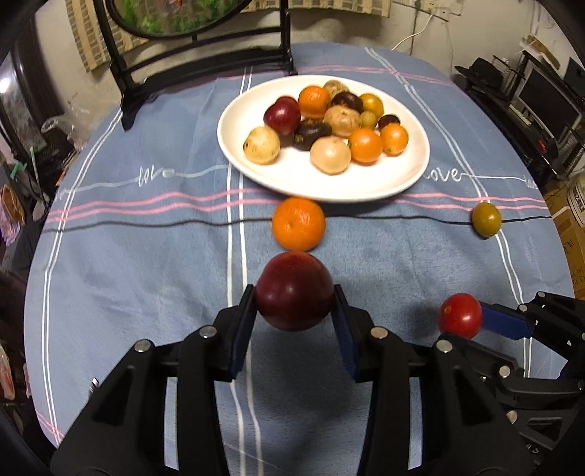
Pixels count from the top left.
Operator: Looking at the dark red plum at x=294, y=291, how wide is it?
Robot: roughly 0.038 m
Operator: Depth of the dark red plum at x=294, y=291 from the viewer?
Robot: roughly 0.098 m
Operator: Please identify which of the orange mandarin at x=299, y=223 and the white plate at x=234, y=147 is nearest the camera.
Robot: the orange mandarin
